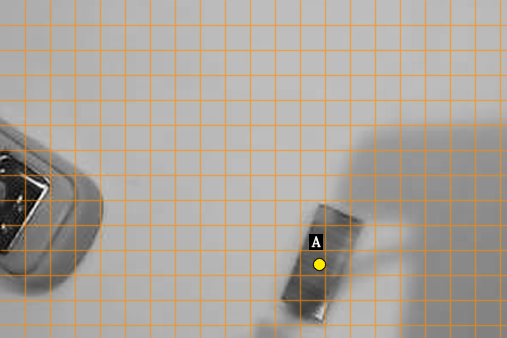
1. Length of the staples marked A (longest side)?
0.032 meters.
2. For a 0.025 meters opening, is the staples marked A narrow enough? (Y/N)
Y.
